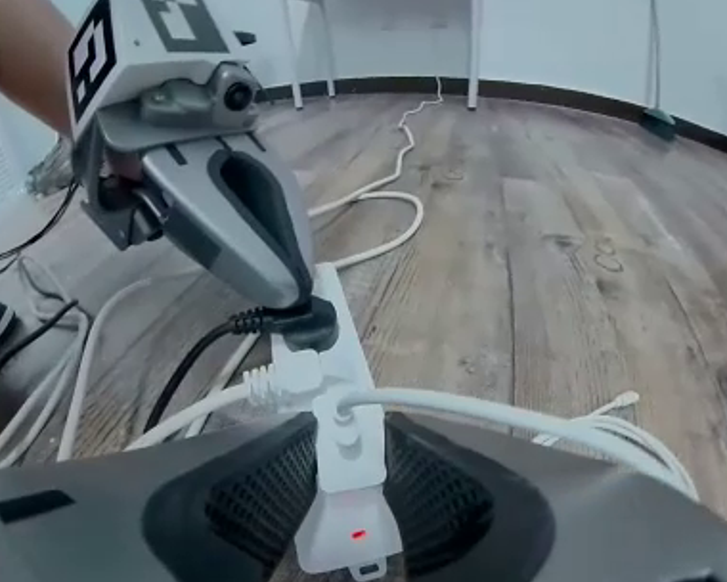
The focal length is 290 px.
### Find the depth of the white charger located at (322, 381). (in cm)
Approx. 16.6 cm

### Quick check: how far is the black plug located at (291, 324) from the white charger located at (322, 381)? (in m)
Approx. 0.039 m

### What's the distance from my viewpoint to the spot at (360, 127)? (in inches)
Approx. 31.6 in

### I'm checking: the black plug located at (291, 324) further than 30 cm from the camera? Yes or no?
No

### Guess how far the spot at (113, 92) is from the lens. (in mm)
Approx. 90 mm

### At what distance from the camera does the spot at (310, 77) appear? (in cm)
Approx. 147.2 cm

